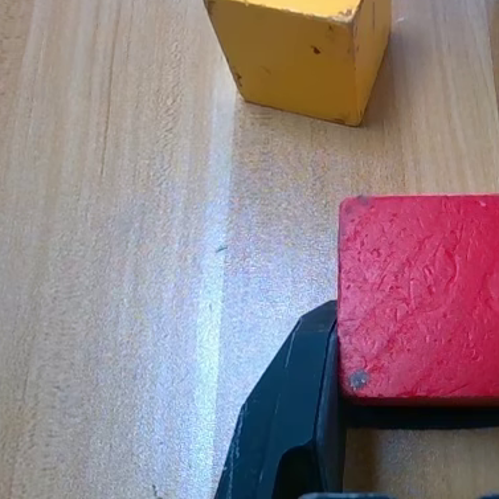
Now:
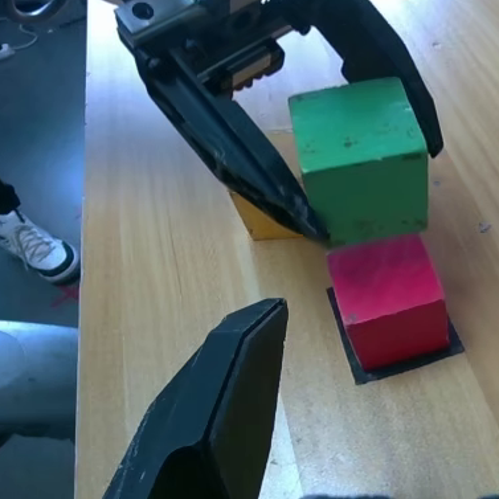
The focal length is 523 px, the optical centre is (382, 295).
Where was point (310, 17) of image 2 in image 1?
out of view
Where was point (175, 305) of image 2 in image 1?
[88, 177]
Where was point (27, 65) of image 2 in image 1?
out of view
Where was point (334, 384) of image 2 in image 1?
hidden
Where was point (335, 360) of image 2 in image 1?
hidden
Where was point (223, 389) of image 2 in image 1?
on the gripper
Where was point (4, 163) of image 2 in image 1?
out of view
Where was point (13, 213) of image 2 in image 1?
out of view
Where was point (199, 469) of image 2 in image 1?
on the gripper
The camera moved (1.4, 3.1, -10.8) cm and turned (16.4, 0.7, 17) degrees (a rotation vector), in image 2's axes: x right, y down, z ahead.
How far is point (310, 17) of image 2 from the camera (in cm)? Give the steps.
In image 1: out of view, so can't triangulate
Estimated depth: about 20.6 cm
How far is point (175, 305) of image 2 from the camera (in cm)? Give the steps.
In image 1: (88, 177)
Lens distortion: small
Without the rotation = (88, 177) rotated by (-16.4, -0.7, -17) degrees = (80, 419)
Shift in y = 419 - 305 = 114 px
Pixels from centre = 419 - 295 = 124 px
Depth = (focal length * move down - pixels from centre * move ahead) / shift = (523 * 3.1 - 124 * (-10.8)) / 114 = (1621.3 - (-1339.2)) / 114 = 2960.5 / 114 = 26.0 cm
